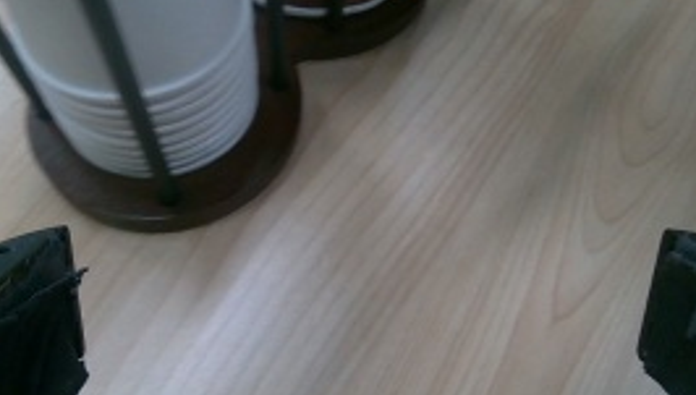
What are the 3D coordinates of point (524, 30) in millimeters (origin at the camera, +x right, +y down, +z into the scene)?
(78, -74, 267)

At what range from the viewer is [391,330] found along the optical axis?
193 mm

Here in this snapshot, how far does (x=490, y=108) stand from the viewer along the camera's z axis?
0.799 feet

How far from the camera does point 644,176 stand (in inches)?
9.15

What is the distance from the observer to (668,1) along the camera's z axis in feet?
0.926

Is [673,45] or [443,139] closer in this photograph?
[443,139]

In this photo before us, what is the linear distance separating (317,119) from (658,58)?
15.3 centimetres

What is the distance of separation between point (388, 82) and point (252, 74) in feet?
0.224

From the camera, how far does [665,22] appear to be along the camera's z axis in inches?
10.83

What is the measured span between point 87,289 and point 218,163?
0.064 meters

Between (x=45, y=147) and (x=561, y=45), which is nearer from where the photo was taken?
(x=45, y=147)

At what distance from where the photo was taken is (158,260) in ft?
0.650

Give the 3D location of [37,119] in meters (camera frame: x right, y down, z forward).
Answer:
(-0.119, -0.030, 0.210)

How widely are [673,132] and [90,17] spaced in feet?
0.737

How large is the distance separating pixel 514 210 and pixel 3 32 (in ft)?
0.612

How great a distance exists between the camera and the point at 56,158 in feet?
0.667

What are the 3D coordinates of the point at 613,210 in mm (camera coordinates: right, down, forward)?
(100, 5, 224)

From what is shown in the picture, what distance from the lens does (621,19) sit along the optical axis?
274 mm

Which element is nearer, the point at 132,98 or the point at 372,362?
the point at 132,98

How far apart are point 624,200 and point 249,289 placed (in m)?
0.146

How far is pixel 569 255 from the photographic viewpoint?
0.697 feet

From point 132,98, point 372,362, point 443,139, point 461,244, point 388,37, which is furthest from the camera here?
point 388,37

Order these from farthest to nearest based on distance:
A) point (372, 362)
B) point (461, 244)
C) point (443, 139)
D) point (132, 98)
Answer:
point (443, 139)
point (461, 244)
point (372, 362)
point (132, 98)
